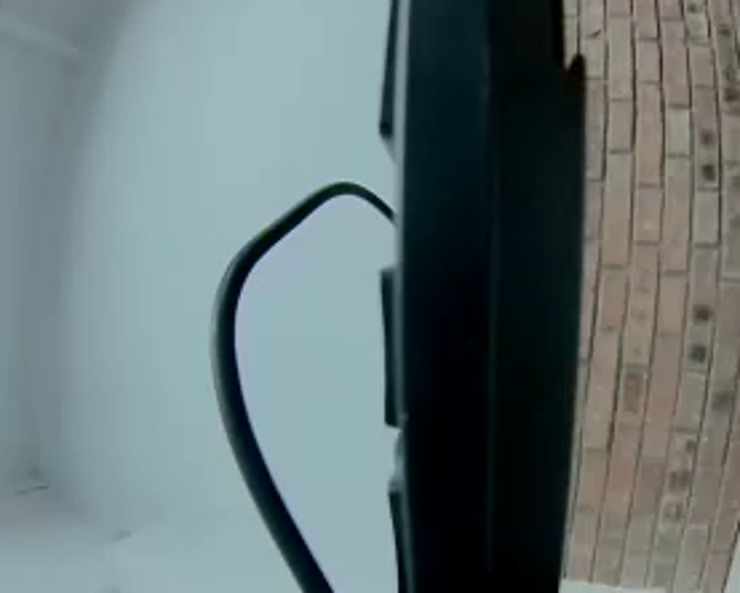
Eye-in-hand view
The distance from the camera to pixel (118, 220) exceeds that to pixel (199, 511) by 0.335 metres.
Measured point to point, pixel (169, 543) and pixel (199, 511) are 0.171 metres apart.
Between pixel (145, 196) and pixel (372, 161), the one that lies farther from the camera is pixel (145, 196).
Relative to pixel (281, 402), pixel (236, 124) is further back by 0.200 metres.
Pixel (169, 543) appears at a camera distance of 1.097 metres.
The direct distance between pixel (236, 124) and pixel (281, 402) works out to 0.800 metres.
